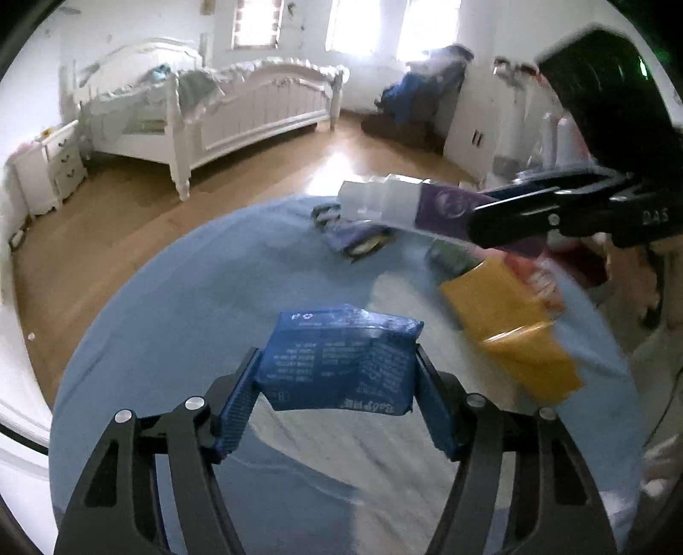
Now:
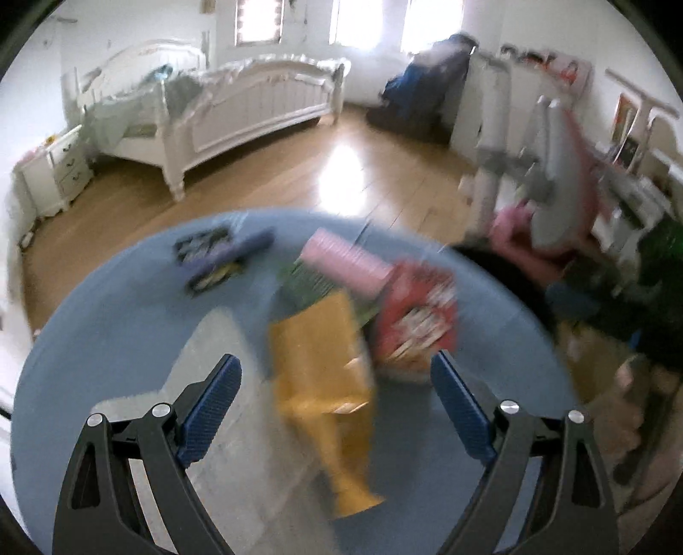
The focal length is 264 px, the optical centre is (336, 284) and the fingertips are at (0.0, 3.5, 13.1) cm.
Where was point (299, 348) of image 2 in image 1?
[478, 302]
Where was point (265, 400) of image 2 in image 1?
[462, 345]
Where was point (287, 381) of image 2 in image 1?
[479, 326]
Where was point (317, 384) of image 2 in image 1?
[508, 325]
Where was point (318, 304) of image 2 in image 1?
[477, 268]
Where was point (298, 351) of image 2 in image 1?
[478, 304]
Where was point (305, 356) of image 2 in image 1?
[486, 307]
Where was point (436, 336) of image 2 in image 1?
[552, 288]
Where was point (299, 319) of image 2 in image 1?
[465, 280]
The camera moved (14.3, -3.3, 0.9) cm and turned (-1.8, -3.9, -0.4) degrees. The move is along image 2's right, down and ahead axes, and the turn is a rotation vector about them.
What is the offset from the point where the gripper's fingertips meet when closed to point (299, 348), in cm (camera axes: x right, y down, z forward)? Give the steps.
In image 1: (478, 302)
Lens distortion: too large to triangulate
Depth ≈ 16.2 cm
Right of the camera = (x - centre x) · depth / focal length = (299 - 336) · 16.2 / 264 = -2.3 cm
Down from the camera = (y - centre y) · depth / focal length = (348 - 284) · 16.2 / 264 = 3.9 cm
From the fingertips = (right, down, depth) - fingertips = (-2.3, 3.9, 16.2) - (0.0, 3.5, 13.1) = (-2.3, 0.4, 3.1) cm
If I closed now, would that point be between the fingertips? no
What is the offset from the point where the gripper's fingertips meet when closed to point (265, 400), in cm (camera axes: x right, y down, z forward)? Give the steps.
In image 1: (462, 345)
Lens distortion: too large to triangulate
Depth ≈ 15.1 cm
Right of the camera ≈ -4.5 cm
Down from the camera ≈ 7.3 cm
From the fingertips = (right, down, depth) - fingertips = (-4.5, 7.3, 15.1) - (0.0, 3.5, 13.1) = (-4.5, 3.8, 2.0) cm
If I closed now, would that point be between the fingertips? no
